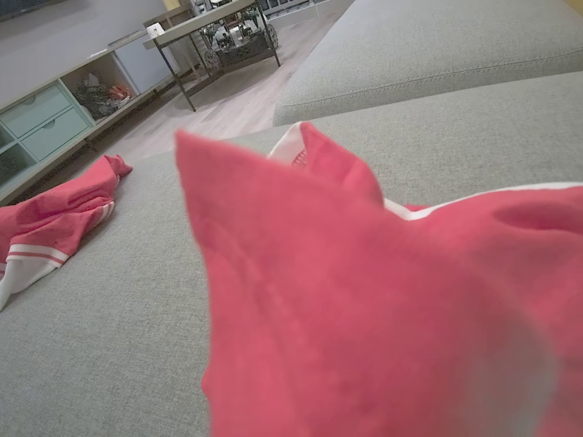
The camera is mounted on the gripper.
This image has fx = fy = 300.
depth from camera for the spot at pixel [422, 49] 46.8 centimetres
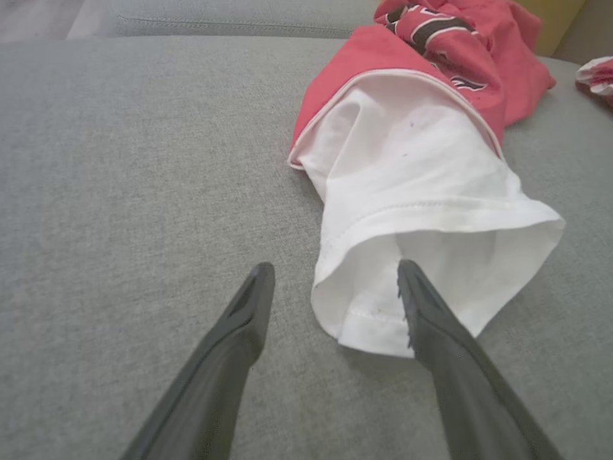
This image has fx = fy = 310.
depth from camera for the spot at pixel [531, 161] 21.1 centimetres
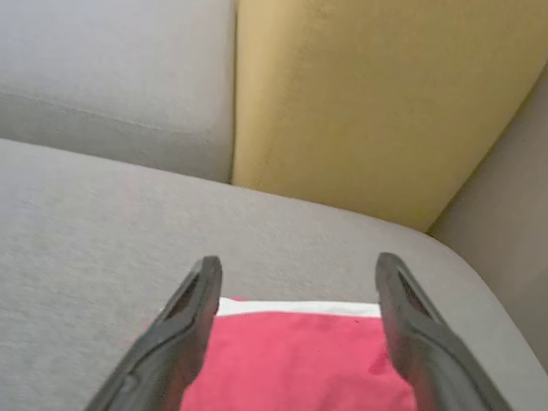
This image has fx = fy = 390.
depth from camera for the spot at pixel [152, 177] 33.8 centimetres
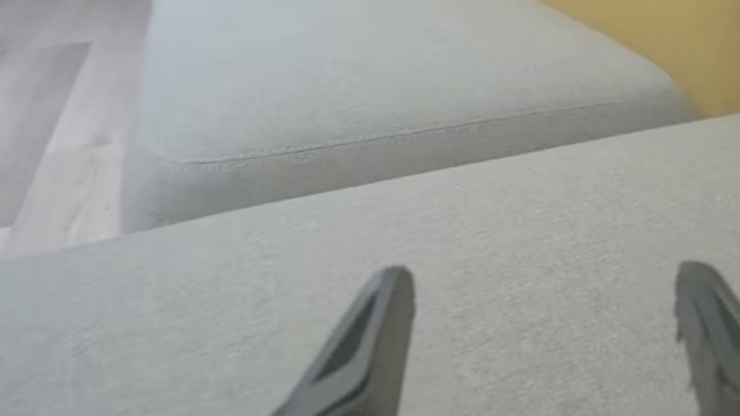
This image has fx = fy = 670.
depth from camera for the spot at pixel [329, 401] 8.0 centimetres
